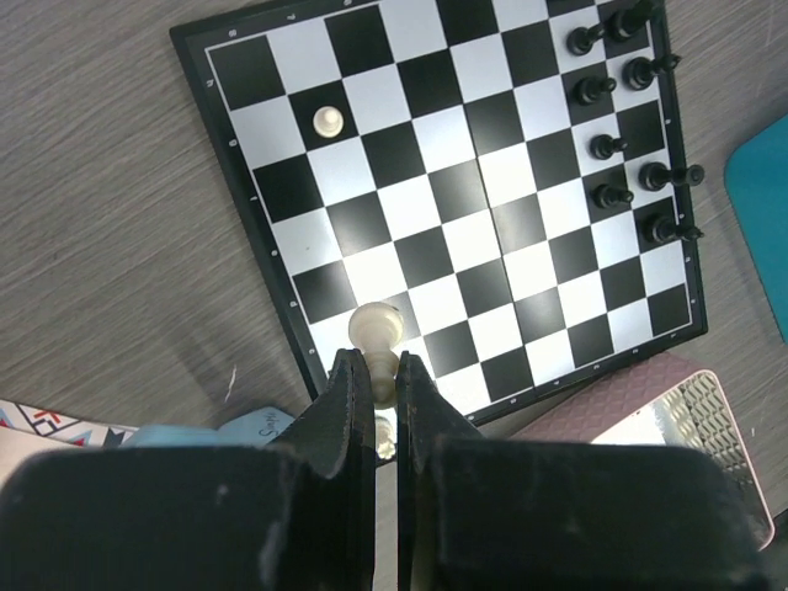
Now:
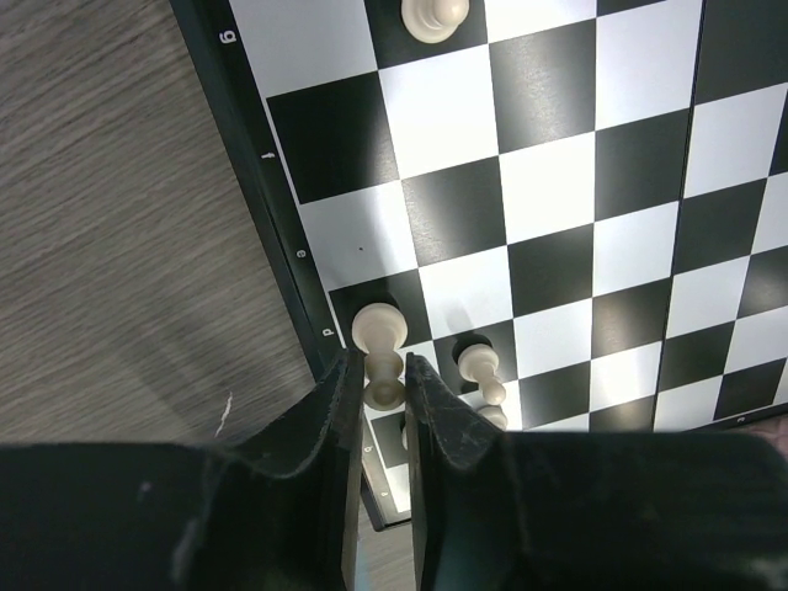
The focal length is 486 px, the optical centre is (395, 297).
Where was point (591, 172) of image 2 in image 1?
[431, 196]
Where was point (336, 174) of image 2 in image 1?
[290, 206]
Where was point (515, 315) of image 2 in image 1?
[408, 288]
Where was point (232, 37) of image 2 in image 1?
[234, 143]
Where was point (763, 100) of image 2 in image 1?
[516, 151]
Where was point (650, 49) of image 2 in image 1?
[444, 131]
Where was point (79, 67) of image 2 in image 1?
[159, 166]
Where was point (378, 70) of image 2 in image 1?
[306, 152]
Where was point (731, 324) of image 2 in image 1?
[556, 289]
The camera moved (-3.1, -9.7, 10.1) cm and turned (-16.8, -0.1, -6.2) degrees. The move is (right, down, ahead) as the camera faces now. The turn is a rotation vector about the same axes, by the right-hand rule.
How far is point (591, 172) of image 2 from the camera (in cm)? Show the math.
Match in image 1: (431, 196)
Lens distortion: small
Without the rotation = (431, 196) rotated by (16.8, 0.1, 6.2) degrees = (456, 38)
Disparity in x = 456 − 591 = -135 px
Pixels from centre = 456 − 395 = 61 px
Depth = (focal length × move right − pixels from centre × move ahead) / disparity = (486 × (-3.1) − 61 × 10.1) / (-135) = (-1506.6 − 616.1) / (-135) = -2122.7 / (-135) = 15.7 cm
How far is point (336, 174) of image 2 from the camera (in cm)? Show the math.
Match in image 1: (290, 206)
Lens distortion: small
Without the rotation = (290, 206) rotated by (16.8, 0.1, 6.2) degrees = (299, 33)
Disparity in y = 33 − 174 = -141 px
Pixels from centre = 33 − 297 = -264 px
Depth = (focal length × move down − pixels from centre × move ahead) / disparity = (486 × (-9.7) − (-264) × 10.1) / (-141) = (-4714.2 − (-2666.4)) / (-141) = -2047.8 / (-141) = 14.5 cm
